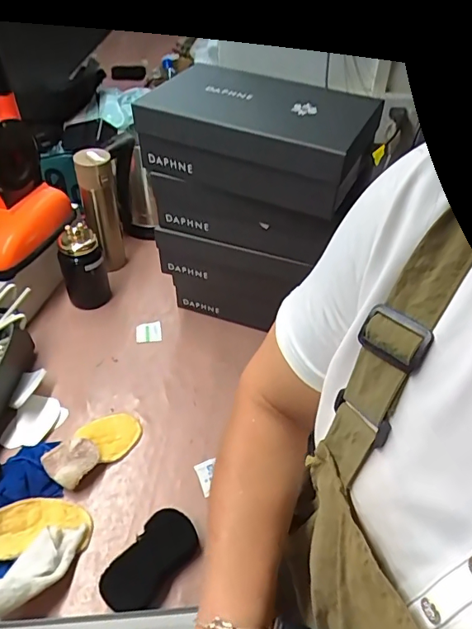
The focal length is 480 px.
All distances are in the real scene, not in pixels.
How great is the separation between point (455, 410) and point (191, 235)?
57.6 centimetres

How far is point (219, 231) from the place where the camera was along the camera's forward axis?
2.389ft

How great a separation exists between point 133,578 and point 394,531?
40.7 centimetres

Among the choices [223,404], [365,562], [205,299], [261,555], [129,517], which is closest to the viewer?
[365,562]

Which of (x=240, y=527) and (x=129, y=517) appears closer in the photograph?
(x=240, y=527)

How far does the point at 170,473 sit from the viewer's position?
0.676 m

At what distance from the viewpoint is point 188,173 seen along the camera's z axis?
68.4cm

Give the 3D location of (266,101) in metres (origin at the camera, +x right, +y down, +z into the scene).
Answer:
(0.042, -0.289, 0.653)

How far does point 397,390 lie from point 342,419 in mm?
45

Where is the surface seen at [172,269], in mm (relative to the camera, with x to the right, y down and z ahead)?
(-110, -78, 826)

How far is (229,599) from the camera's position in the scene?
0.354 metres

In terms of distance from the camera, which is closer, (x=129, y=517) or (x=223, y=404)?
(x=129, y=517)

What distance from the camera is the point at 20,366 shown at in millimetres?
771

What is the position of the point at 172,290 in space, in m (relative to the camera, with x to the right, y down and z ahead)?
(-0.120, -0.046, 0.909)

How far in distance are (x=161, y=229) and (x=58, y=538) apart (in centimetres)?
46.5

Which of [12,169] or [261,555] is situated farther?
[12,169]

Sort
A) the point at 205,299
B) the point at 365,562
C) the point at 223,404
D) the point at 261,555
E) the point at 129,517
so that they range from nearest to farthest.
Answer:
the point at 365,562 → the point at 261,555 → the point at 129,517 → the point at 223,404 → the point at 205,299

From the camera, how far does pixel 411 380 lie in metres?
0.257

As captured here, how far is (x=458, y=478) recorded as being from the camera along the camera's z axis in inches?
9.24

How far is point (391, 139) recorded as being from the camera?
865mm

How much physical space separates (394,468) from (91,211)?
86.3 cm

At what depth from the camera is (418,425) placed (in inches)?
9.88

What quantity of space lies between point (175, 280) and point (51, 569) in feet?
1.565
